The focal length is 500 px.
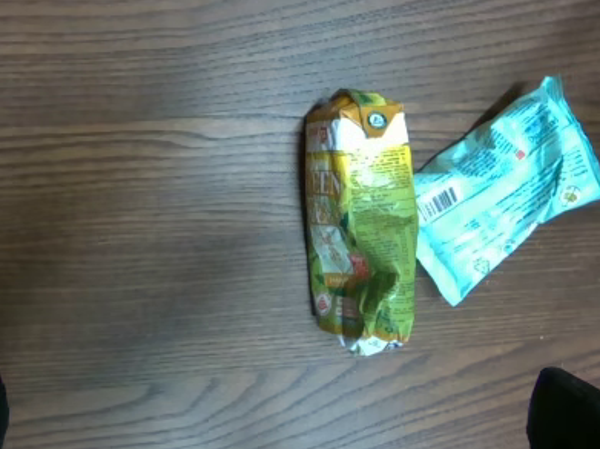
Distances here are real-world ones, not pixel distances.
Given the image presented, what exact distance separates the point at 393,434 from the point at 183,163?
0.23 metres

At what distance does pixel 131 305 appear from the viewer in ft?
0.96

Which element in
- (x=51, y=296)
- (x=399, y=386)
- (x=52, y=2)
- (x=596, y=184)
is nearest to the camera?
(x=52, y=2)

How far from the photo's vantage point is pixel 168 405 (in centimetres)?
30.7

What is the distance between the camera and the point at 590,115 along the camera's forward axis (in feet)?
1.11

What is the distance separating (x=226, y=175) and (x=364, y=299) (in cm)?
10.7

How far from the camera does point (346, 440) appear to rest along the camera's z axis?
33.6 centimetres

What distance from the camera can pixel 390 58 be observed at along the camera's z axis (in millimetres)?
306

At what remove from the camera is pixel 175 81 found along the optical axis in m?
0.28

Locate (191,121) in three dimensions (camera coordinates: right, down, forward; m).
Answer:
(-0.064, -0.060, 0.287)

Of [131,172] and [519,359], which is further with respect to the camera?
[519,359]

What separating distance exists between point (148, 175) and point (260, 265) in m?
0.09

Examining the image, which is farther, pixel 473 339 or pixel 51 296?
pixel 473 339

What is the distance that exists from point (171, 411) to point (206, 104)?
0.19 metres

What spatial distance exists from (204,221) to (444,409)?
20.7cm

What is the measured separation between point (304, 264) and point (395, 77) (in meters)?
0.13

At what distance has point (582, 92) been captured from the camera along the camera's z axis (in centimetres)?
33.6

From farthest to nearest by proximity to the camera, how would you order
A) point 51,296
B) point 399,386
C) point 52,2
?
point 399,386 → point 51,296 → point 52,2

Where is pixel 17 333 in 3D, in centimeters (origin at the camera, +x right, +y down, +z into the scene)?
(-16.8, 6.5, 28.2)

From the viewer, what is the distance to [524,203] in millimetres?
310

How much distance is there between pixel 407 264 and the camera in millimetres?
267

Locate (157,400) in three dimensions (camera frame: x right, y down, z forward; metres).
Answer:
(-0.089, 0.110, 0.305)

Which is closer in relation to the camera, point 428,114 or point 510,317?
point 428,114
